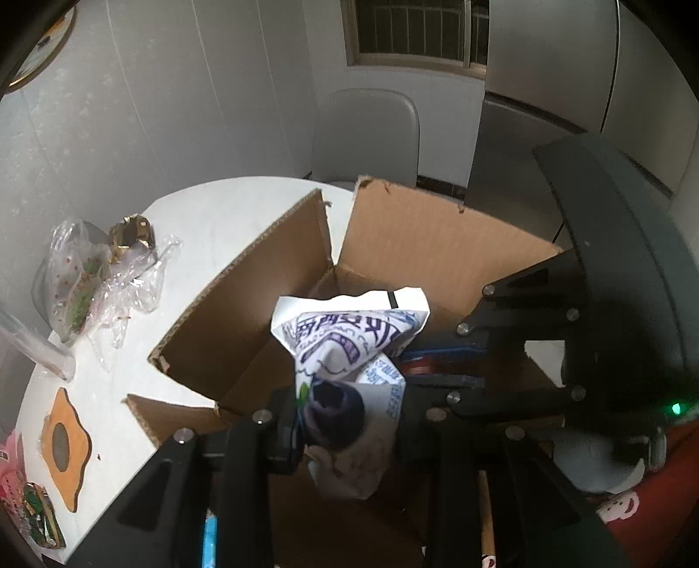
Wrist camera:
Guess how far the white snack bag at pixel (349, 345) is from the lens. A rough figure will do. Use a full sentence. By my estimate, the white snack bag at pixel (349, 345) is 9 cm from the camera.
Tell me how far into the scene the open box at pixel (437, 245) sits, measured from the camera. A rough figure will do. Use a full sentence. The estimated depth of the open box at pixel (437, 245) from the camera is 16 cm.
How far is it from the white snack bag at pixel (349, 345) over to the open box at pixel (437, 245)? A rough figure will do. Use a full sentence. The segment joining the white snack bag at pixel (349, 345) and the open box at pixel (437, 245) has a length of 10 cm.
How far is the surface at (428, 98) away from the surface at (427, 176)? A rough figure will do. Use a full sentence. The vector from the surface at (428, 98) to the surface at (427, 176) has a length of 60 cm.
